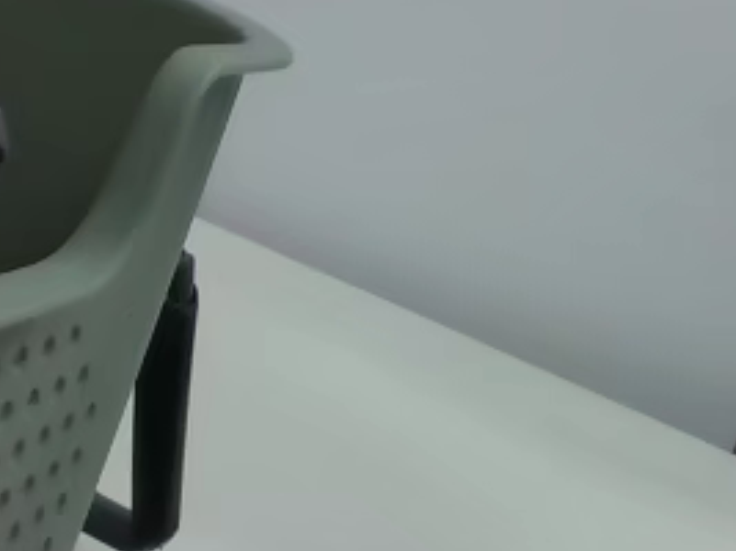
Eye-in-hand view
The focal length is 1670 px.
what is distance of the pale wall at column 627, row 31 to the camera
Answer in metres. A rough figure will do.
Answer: 0.92 m.
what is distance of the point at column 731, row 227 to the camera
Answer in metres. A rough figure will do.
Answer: 0.92 m.
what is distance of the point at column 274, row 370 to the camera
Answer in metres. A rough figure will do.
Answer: 0.77 m.
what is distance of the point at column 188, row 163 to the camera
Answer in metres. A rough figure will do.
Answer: 0.30 m.
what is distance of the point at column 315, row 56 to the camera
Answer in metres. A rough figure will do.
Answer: 0.97 m.
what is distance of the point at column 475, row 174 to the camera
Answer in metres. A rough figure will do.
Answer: 0.96 m.
